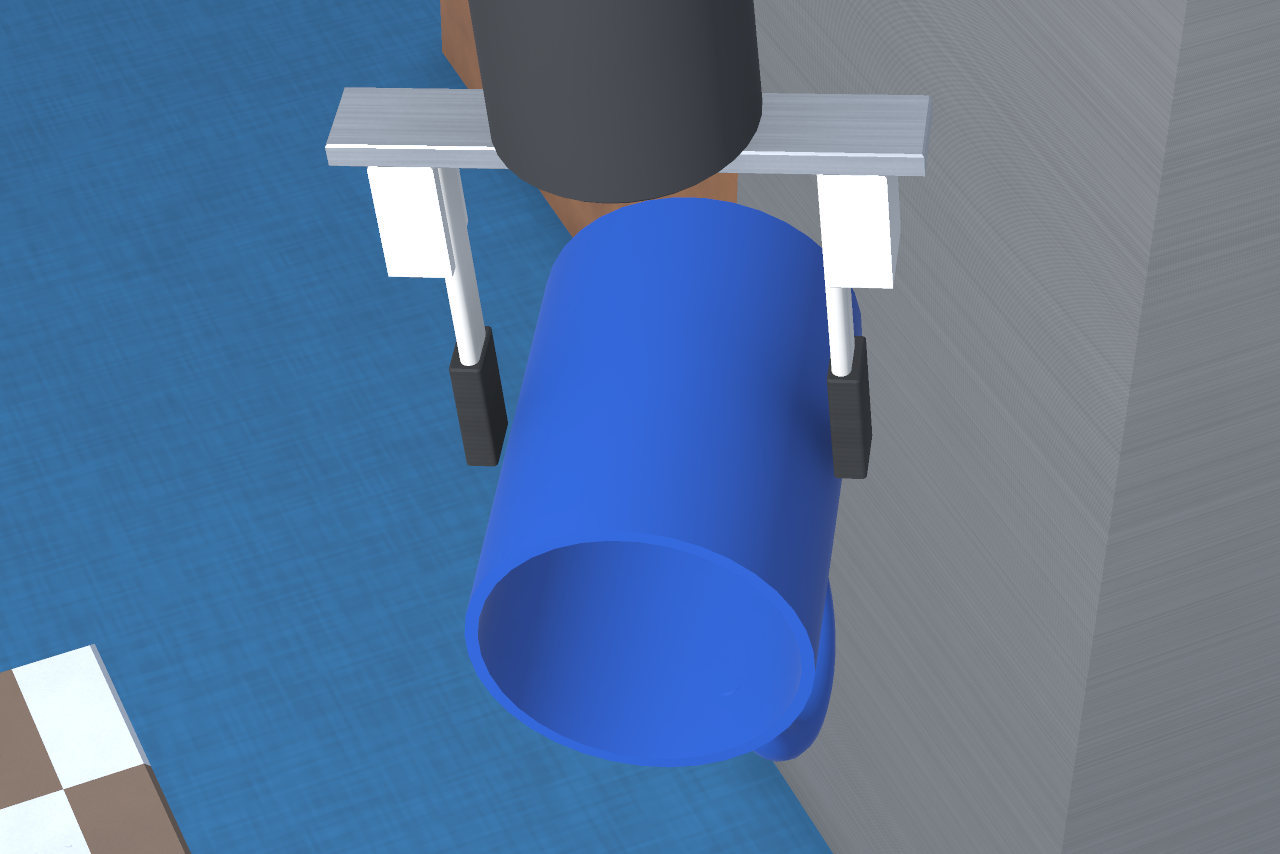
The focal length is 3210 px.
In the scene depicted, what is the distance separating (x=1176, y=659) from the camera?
1.538m

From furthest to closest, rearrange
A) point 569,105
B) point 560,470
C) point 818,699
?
point 818,699 → point 560,470 → point 569,105

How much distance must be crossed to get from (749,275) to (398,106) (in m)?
0.102

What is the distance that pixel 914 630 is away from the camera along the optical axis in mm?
1698

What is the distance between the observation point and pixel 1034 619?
1.553 metres

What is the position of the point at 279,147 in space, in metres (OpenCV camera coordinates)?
(-0.273, -0.212, 2.430)

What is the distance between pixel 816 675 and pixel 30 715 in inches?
11.44

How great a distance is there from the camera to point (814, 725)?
0.767m

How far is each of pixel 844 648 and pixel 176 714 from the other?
1.484 ft

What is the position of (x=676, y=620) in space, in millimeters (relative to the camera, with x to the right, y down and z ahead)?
(9, 46, 765)

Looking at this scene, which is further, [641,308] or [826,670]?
[826,670]

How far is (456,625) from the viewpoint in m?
2.057

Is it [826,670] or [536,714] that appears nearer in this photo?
[536,714]

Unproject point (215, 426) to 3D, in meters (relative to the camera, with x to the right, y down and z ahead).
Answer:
(-0.291, 0.000, 2.196)

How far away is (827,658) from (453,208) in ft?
0.533

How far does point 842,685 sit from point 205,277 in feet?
2.305

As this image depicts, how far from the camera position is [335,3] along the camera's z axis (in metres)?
2.572

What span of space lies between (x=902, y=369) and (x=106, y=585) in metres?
0.680

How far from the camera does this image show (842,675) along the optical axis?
5.957ft

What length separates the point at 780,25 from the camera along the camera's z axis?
163.8 cm

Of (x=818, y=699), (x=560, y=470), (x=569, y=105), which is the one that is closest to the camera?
(x=569, y=105)

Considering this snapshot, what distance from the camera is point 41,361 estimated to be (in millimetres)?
2245
